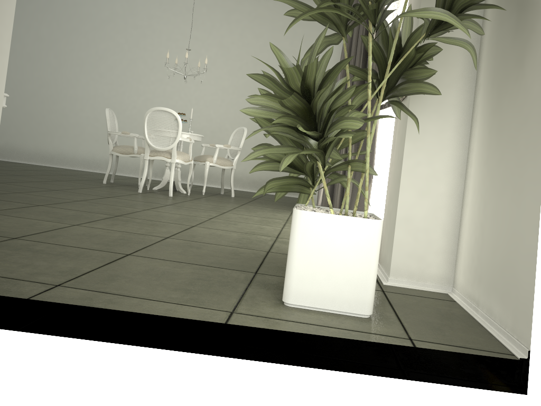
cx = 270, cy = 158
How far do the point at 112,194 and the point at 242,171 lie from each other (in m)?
3.91

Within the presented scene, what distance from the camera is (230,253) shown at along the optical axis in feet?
8.40

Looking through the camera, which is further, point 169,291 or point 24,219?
point 24,219

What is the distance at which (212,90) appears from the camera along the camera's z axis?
8.92m

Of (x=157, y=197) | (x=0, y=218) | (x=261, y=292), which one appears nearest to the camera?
(x=261, y=292)

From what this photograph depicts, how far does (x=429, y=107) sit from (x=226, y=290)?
130 cm

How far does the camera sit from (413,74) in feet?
6.62

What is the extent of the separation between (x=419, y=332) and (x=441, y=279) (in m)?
0.74

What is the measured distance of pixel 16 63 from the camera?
367 inches

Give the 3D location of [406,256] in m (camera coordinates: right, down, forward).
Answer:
(0.66, 0.47, 2.27)

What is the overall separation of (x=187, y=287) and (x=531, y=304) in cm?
118

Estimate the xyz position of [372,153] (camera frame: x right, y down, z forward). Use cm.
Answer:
(60, -3, 272)

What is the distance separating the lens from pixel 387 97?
2001 mm

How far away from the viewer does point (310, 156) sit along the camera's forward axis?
1712mm

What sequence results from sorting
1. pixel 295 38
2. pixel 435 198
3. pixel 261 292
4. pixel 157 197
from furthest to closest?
pixel 295 38 > pixel 157 197 > pixel 435 198 > pixel 261 292

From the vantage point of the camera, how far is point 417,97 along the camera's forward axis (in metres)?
2.28

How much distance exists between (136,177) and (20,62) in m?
3.33

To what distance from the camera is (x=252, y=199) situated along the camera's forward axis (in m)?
6.93

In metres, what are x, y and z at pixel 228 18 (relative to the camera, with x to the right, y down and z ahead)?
(-0.80, -2.69, 8.94)

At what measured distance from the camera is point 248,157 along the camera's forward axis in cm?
169

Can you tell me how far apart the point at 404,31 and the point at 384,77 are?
299 mm

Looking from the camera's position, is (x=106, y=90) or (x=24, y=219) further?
(x=106, y=90)

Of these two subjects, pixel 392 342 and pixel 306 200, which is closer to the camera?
pixel 392 342
